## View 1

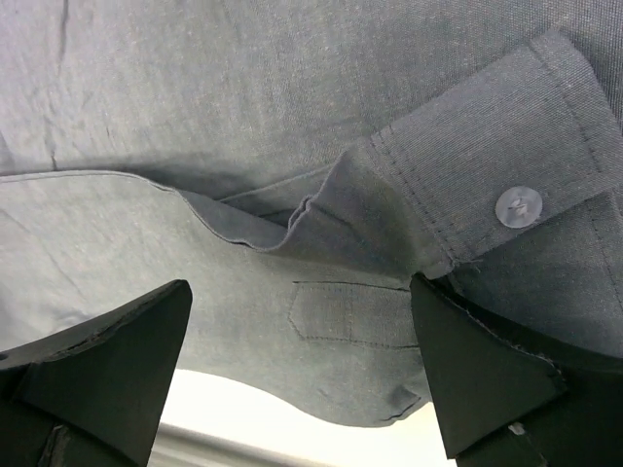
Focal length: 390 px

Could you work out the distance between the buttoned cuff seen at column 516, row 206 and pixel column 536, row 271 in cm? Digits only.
2.6
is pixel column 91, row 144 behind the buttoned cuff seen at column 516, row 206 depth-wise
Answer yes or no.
Yes
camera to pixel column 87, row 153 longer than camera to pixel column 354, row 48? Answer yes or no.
Yes
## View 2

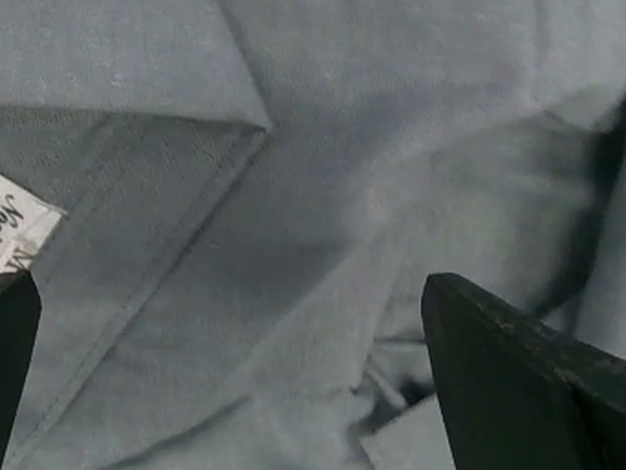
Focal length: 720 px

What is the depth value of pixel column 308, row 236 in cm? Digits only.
19.8
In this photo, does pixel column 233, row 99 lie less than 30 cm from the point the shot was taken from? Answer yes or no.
Yes
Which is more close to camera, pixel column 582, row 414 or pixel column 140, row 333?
pixel column 582, row 414
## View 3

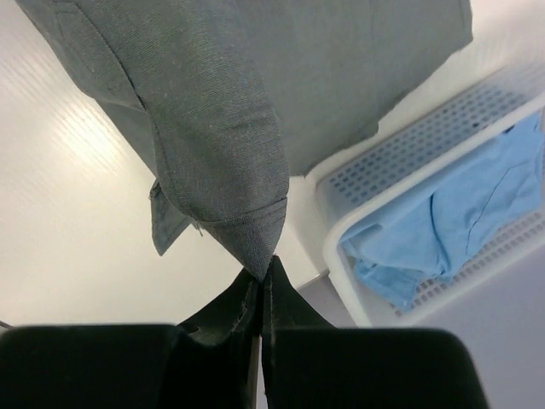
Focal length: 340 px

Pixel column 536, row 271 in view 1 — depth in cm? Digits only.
11.7
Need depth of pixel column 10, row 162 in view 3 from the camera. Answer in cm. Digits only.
27.0
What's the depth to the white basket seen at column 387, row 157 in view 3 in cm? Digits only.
35.5
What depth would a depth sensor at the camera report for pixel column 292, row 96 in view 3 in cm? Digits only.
31.8
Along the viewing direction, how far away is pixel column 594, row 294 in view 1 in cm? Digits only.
11.4
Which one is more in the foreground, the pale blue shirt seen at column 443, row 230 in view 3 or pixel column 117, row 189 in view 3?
pixel column 117, row 189 in view 3
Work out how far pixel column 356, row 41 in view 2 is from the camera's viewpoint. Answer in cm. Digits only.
19.0
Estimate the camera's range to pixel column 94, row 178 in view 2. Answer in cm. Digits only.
18.2
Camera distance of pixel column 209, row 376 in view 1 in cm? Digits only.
24.1
